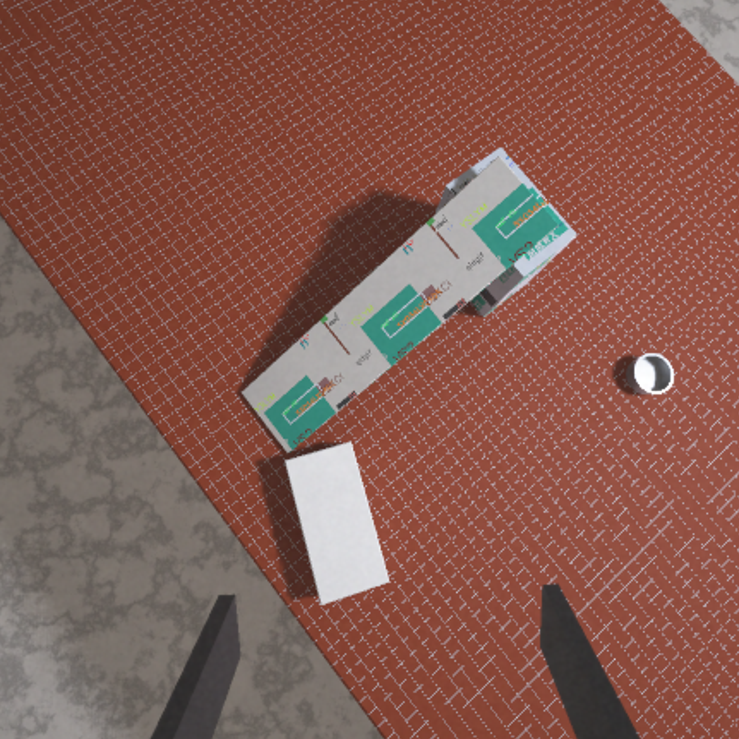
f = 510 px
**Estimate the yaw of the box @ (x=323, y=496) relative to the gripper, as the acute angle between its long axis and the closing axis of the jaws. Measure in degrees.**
75 deg

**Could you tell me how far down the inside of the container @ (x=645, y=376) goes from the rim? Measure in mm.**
10 mm

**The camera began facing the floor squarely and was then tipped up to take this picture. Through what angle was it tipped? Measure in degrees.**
11 deg

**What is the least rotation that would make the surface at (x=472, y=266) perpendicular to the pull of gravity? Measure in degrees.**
27 deg

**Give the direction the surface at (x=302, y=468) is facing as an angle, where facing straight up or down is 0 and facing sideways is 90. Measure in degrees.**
0 deg

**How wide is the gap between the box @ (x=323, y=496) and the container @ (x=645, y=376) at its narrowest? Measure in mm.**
213 mm

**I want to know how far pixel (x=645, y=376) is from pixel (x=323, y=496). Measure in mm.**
255 mm

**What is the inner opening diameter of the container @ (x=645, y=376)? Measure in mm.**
27 mm

